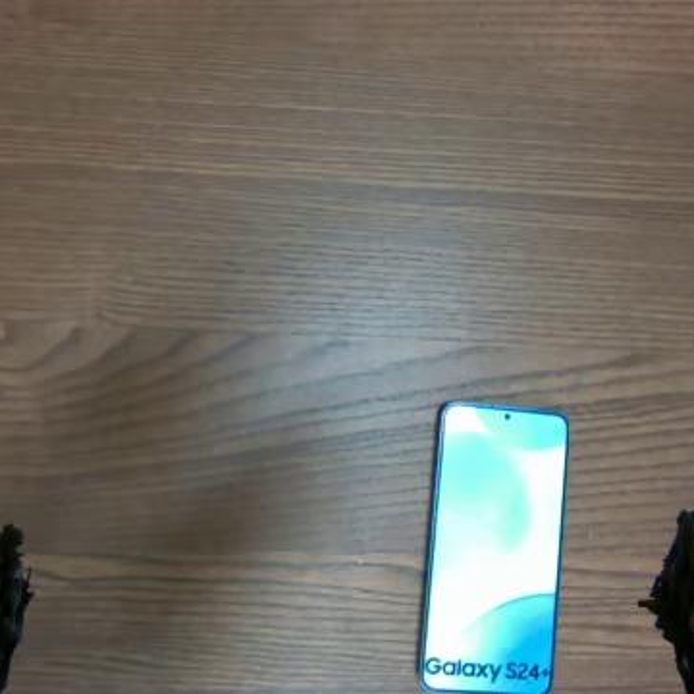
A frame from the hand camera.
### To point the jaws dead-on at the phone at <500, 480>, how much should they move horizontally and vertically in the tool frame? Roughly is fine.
4 in to the right, 6 in down.

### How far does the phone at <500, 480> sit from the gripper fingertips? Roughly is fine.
11 in.

